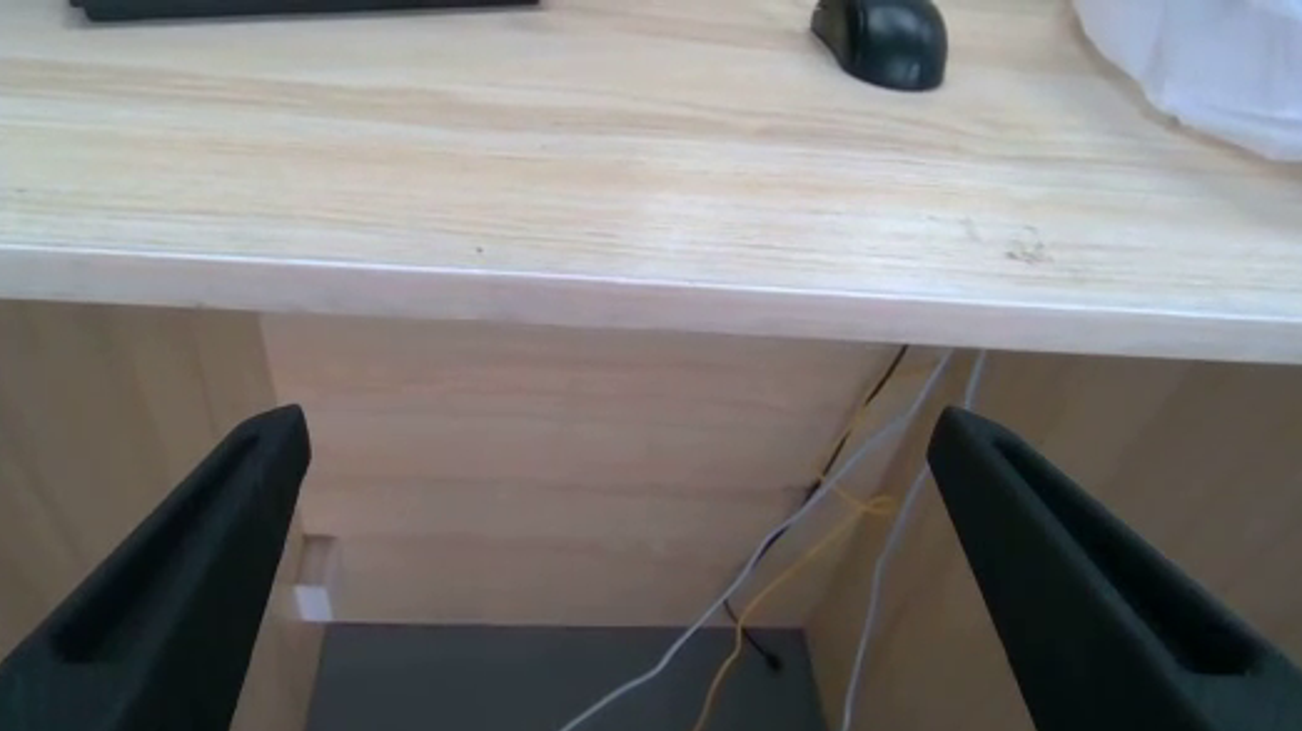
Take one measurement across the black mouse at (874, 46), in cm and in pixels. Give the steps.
Real size ≈ 5.6 cm
Edges: (824, 46), (946, 46)
Size in the image = 946 - 824 = 122 px
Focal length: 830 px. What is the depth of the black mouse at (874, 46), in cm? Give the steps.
Distance from the camera = focal length * real size / size in the image = 830 * 5.6 / 122 = 38.1 cm
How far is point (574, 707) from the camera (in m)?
1.136
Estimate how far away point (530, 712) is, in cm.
112.8
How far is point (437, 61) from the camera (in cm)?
35.5
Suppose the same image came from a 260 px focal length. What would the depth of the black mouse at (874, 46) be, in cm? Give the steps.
Distance from the camera = focal length * real size / size in the image = 260 * 5.6 / 122 = 11.9 cm
